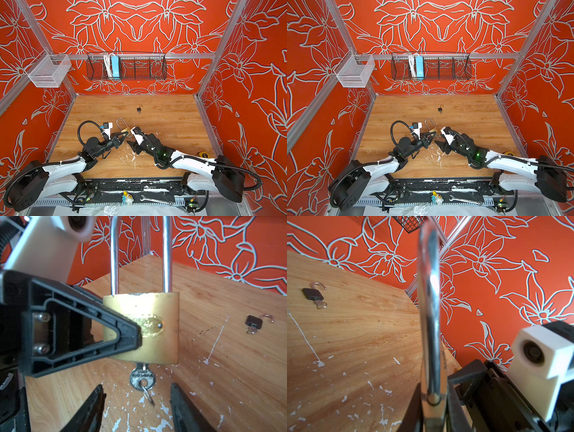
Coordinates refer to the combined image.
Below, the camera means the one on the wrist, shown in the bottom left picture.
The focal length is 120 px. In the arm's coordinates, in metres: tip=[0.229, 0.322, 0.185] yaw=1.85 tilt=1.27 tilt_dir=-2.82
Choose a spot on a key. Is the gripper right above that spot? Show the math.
Key: pixel (143, 378)
Spot straight below the gripper: (136, 389)
Error right in the picture ≈ 0.007 m
Error up in the picture ≈ 0.005 m
Picture right, in the arm's axes = (cos(yaw), sin(yaw)) = (cos(1.85), sin(1.85)) = (-0.276, 0.961)
Picture up, in the arm's axes = (-sin(yaw), cos(yaw)) = (-0.961, -0.276)
Move = error right · picture right + error up · picture up = 0.007 · (-0.276, 0.961) + 0.005 · (-0.961, -0.276) = (-0.007, 0.005) m
Target = tip + move = (0.229, 0.322) + (-0.007, 0.005) = (0.222, 0.327) m
Distance to move = √((-0.007)² + 0.005²) = 0.009 m
Lined up (within 0.02 m)? 0.009 < 0.02, so yes
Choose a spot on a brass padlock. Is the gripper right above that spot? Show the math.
Brass padlock: pixel (157, 336)
Spot straight below the gripper: (136, 389)
Error right in the picture ≈ 0.020 m
Error up in the picture ≈ 0.019 m
Picture right, in the arm's axes = (cos(yaw), sin(yaw)) = (cos(1.85), sin(1.85)) = (-0.276, 0.961)
Picture up, in the arm's axes = (-sin(yaw), cos(yaw)) = (-0.961, -0.276)
Move = error right · picture right + error up · picture up = 0.020 · (-0.276, 0.961) + 0.019 · (-0.961, -0.276) = (-0.024, 0.014) m
Target = tip + move = (0.229, 0.322) + (-0.024, 0.014) = (0.205, 0.336) m
Distance to move = √((-0.024)² + 0.014²) = 0.028 m
Lined up (within 0.02 m)? 0.028 ≥ 0.02, so no
